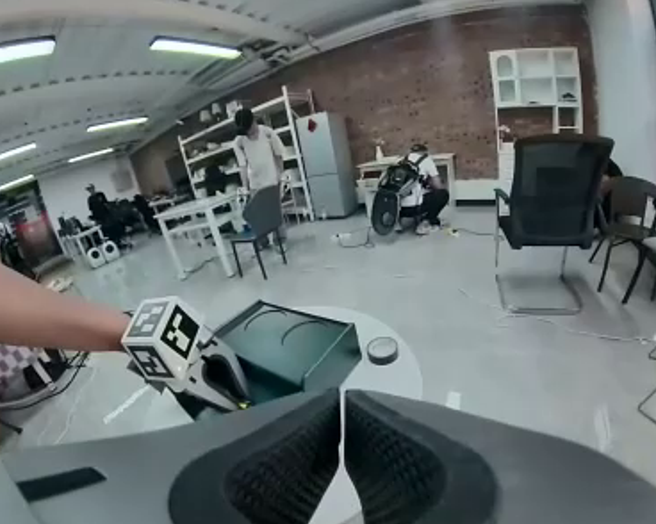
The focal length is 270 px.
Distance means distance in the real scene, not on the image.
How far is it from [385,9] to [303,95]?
269.6cm

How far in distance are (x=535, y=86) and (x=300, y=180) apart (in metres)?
5.315

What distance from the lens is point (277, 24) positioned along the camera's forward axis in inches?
173.63

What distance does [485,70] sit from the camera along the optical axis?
4.039m

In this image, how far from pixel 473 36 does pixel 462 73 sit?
78.3 centimetres

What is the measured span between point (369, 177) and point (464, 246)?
114.88 inches

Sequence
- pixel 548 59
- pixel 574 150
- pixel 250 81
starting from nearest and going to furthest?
pixel 574 150 → pixel 548 59 → pixel 250 81

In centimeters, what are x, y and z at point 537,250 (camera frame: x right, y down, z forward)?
(266.2, -13.8, 289.5)

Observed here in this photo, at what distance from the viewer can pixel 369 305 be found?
2716mm

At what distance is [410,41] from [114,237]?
10.355 m

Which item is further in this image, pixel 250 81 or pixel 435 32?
pixel 250 81

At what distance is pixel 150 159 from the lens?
901.3cm

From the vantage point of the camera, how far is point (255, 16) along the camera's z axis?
398.7cm

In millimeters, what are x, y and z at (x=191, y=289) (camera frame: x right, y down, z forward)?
(-2197, 450, 4083)

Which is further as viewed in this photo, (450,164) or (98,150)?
(98,150)

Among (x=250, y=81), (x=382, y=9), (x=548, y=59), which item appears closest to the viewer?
(x=548, y=59)

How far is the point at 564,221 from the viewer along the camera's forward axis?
63.89 inches

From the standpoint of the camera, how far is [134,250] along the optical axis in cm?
805.8

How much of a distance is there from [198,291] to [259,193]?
6.050 ft

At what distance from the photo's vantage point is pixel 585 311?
178.6 centimetres

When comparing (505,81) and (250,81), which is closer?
(505,81)

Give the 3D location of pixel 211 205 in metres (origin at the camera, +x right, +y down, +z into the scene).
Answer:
(-1.736, -0.828, 3.780)

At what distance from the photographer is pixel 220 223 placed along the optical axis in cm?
405.4
